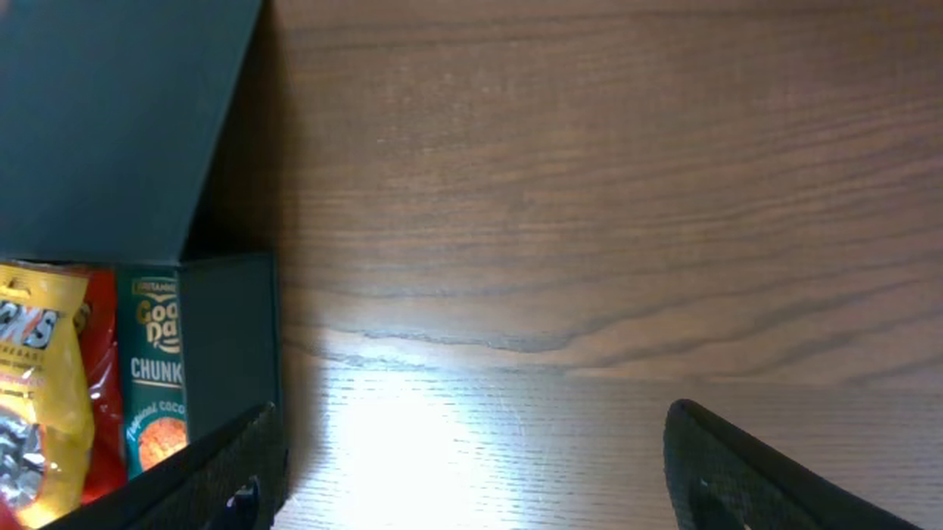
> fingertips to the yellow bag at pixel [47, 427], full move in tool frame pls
24.0 cm to the left, 12.7 cm down and 13.3 cm forward
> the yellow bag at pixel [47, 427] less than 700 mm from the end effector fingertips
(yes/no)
yes
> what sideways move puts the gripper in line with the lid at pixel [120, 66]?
20.8 cm to the left
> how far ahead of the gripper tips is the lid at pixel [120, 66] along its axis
23.1 cm
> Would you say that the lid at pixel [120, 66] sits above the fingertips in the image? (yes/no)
yes
